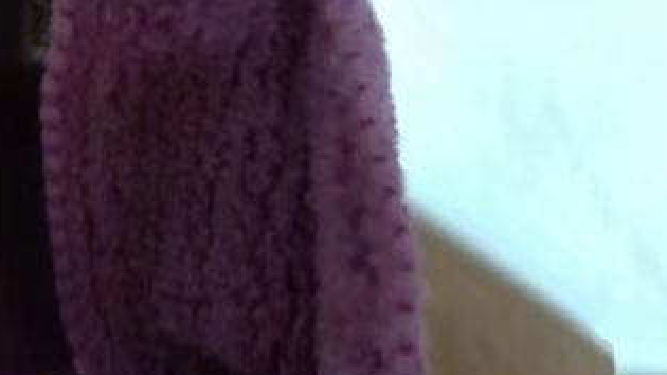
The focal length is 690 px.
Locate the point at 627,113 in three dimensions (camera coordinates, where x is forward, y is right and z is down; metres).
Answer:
(0.478, 0.205, -0.052)

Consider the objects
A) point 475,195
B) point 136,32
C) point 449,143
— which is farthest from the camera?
point 475,195

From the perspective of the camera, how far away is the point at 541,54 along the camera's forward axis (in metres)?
0.434

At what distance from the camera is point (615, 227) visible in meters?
0.658

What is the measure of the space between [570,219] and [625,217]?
0.158 ft

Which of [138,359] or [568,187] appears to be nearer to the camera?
[138,359]

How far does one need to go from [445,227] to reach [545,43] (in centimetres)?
29.3

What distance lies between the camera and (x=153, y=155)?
7.9cm

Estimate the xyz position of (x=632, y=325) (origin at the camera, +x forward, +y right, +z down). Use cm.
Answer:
(94.1, 40.3, 18.5)

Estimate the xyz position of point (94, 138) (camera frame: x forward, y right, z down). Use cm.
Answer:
(7.6, -2.6, -0.5)

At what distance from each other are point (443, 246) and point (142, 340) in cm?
60.9

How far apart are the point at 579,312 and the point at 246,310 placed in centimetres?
92.0

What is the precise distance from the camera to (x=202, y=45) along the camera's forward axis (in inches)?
2.99

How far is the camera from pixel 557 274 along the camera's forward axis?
2.617 feet

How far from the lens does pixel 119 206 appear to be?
0.079m

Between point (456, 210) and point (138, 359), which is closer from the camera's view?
point (138, 359)

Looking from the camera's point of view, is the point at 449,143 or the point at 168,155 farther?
the point at 449,143

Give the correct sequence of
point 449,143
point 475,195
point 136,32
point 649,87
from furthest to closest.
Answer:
1. point 475,195
2. point 449,143
3. point 649,87
4. point 136,32

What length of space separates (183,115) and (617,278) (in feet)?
2.601

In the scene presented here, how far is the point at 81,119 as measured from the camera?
0.074m

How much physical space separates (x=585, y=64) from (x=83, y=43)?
0.415 m

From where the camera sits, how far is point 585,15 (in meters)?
0.394

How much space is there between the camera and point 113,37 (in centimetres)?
7.2
